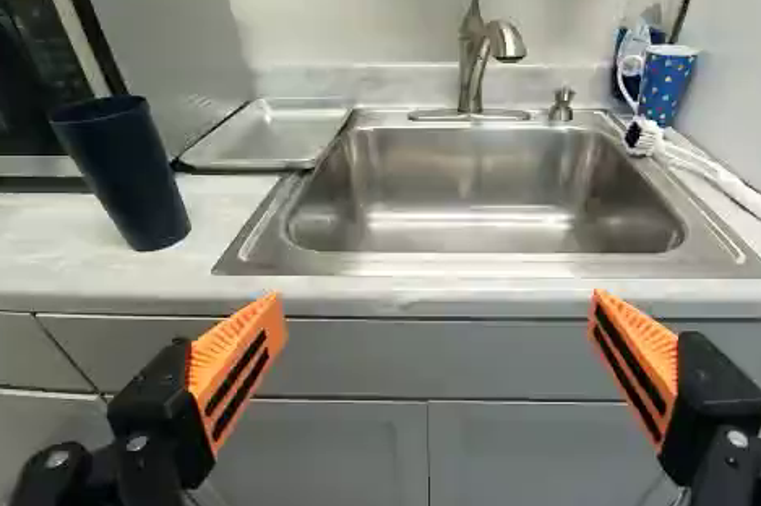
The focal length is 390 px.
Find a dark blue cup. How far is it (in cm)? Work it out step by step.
Location: (124, 174)
Opposite edges: (93, 99), (149, 250)
Apparent size = sqrt((149 - 93)^2 + (250 - 99)^2) = 161 px
Real size ≈ 18.1 cm
Distance = focal length * real size / apparent size = 390 * 18.1 / 161 = 43.8 cm
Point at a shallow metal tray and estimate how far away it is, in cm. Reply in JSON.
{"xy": [265, 137], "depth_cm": 74.6}
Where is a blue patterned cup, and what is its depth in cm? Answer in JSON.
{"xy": [667, 85], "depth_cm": 71.5}
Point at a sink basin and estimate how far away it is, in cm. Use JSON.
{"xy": [487, 198], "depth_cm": 85.6}
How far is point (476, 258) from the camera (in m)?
0.45
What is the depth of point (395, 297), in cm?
41.7
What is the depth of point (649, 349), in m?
0.13
